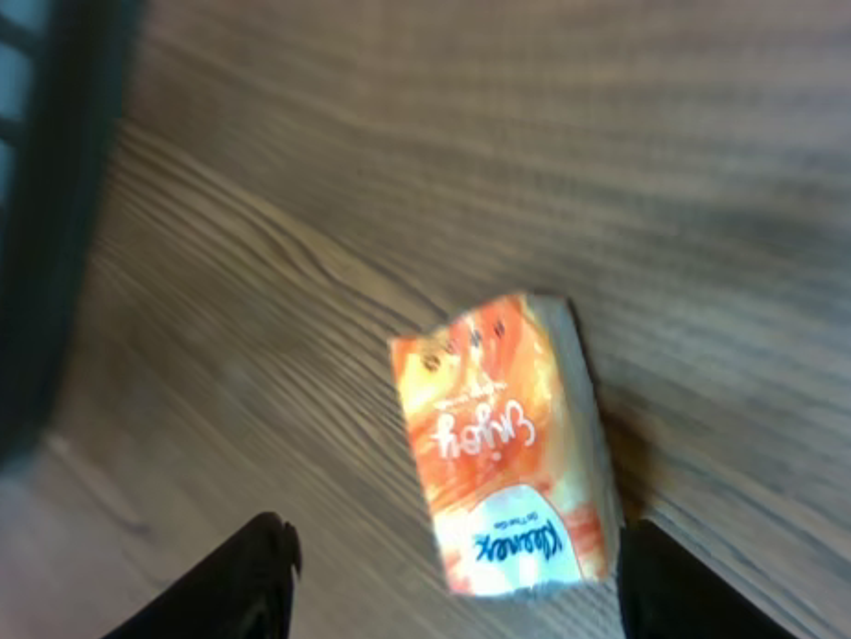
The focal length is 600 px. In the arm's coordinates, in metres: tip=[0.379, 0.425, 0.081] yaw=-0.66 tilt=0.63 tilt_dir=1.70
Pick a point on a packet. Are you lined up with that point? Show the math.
Packet: pixel (489, 376)
Spot straight below the gripper: (582, 469)
Gap right in the image ≈ -0.026 m
Gap up in the image ≈ 0.022 m
Image right, in the arm's axes = (cos(yaw), sin(yaw)) = (cos(-0.66), sin(-0.66)) = (0.790, -0.613)
Image up, in the arm's axes = (-sin(yaw), cos(yaw)) = (0.613, 0.790)
Move = gap right * image right + gap up * image up = -0.026 * (0.790, -0.613) + 0.022 * (0.613, 0.790) = (-0.007, 0.033) m
Target = tip + move = (0.379, 0.425) + (-0.007, 0.033) = (0.372, 0.458) m
Length of the move = sqrt((-0.007)^2 + 0.033^2) = 0.034 m
Lined up (within 0.02 m)? 0.034 >= 0.02, so no
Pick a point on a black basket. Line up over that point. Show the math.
Black basket: pixel (6, 67)
Spot straight below the gripper: (582, 469)
Gap right in the image ≈ -0.229 m
Gap up in the image ≈ 0.136 m
Image right, in the arm's axes = (cos(yaw), sin(yaw)) = (cos(-0.66), sin(-0.66)) = (0.790, -0.613)
Image up, in the arm's axes = (-sin(yaw), cos(yaw)) = (0.613, 0.790)
Move = gap right * image right + gap up * image up = -0.229 * (0.790, -0.613) + 0.136 * (0.613, 0.790) = (-0.098, 0.248) m
Target = tip + move = (0.379, 0.425) + (-0.098, 0.248) = (0.281, 0.673) m
Length of the move = sqrt((-0.098)^2 + 0.248^2) = 0.267 m
Lined up before moving (within 0.02 m)? 0.267 >= 0.02, so no
